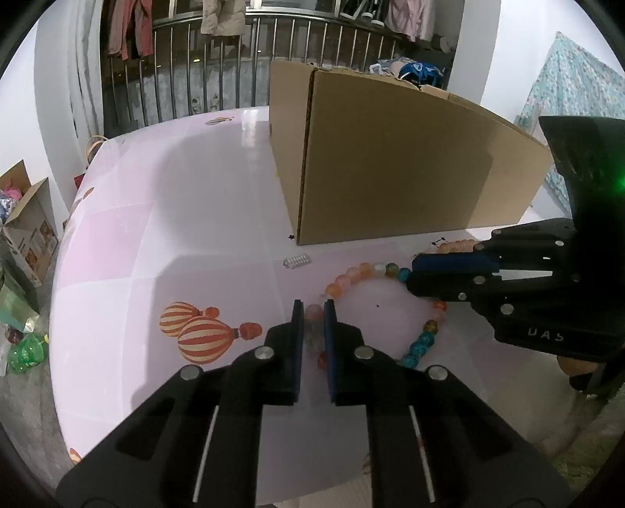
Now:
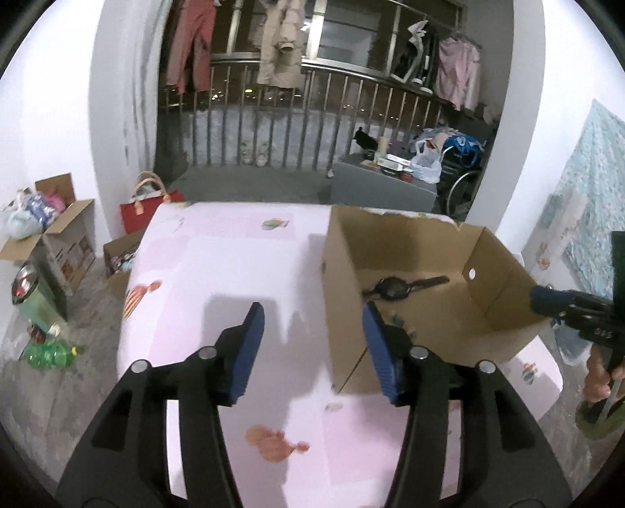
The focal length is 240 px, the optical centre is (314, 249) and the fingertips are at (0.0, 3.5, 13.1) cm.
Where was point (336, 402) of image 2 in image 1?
[297, 256]
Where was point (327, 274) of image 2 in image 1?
[273, 133]
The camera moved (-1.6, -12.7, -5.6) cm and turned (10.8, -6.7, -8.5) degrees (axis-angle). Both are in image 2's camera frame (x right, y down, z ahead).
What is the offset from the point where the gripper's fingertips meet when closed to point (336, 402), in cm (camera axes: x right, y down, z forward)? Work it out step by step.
Same point in image 1: (297, 256)
Lens distortion: too large to triangulate
Depth by eye: about 21.4 cm
Right of the camera: about 2.4 cm
Down from the camera: about 16.0 cm
From the fingertips = (right, down, depth) - fingertips = (2.4, 16.0, 21.4) - (0.0, 3.5, 13.1) = (2.4, 12.5, 8.3) cm
Is that point where the fingertips would close? no
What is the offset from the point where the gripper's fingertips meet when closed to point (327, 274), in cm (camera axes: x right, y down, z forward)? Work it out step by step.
Same point in image 1: (273, 133)
Lens distortion: too large to triangulate
Depth by eye: about 32.0 cm
Right of the camera = (x - centre x) * depth / focal length = (327 - 314) * 32.0 / 240 = 1.7 cm
Down from the camera = (y - centre y) * depth / focal length = (274 - 249) * 32.0 / 240 = 3.3 cm
From the fingertips = (right, down, depth) - fingertips = (1.7, 3.3, 32.0) - (0.0, 3.5, 13.1) = (1.7, -0.2, 18.9) cm
Is that point where the fingertips would close? no
